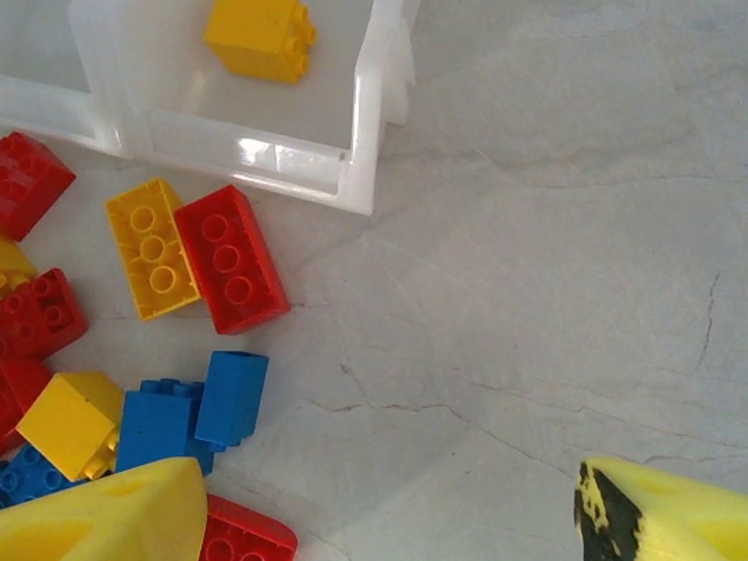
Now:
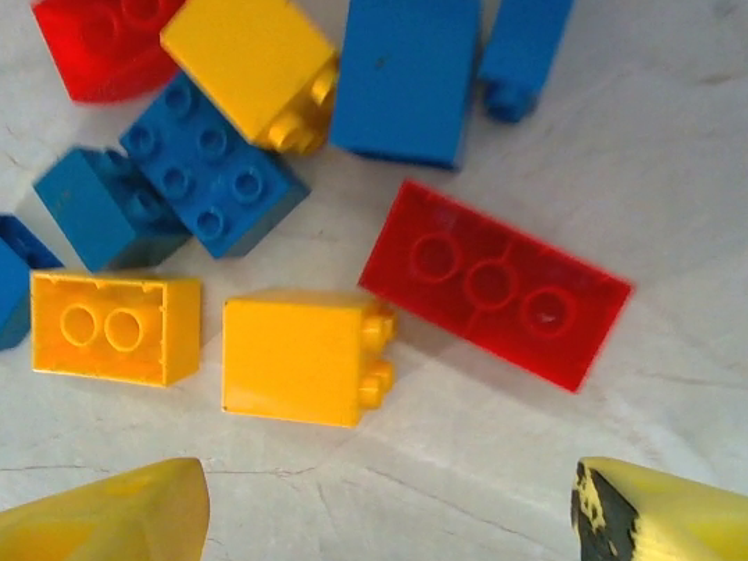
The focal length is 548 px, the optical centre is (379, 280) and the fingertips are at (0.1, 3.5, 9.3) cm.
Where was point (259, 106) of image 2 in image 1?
[76, 460]
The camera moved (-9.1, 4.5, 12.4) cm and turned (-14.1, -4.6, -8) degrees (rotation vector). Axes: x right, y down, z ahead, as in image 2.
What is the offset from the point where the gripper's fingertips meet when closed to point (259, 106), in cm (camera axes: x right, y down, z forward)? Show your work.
In image 1: (76, 460)
Lens distortion: small
Without the rotation = (76, 460) rotated by (14.1, 4.6, 8) degrees = (130, 278)
Shift in y = 278 − 106 = 172 px
Pixels from centre = 278 − 280 = -2 px
Depth = (focal length × move down − pixels from centre × move ahead) ÷ shift = (548 × 4.5 − (-2) × 12.4) ÷ 172 = (2466 − (-24.8)) ÷ 172 = 2490.8 ÷ 172 = 14.5 cm
Right of the camera = (x − centre x) × depth ÷ focal length = (259 − 379) × 14.5 ÷ 548 = -3.2 cm
Down from the camera = (y − centre y) × depth ÷ focal length = (106 − 280) × 14.5 ÷ 548 = -4.6 cm
From the fingertips = (right, down, depth) − fingertips = (-3.2, -4.6, 14.5) − (0.1, 3.5, 9.3) = (-3.3, -8.1, 5.2) cm
Between the fingers? no
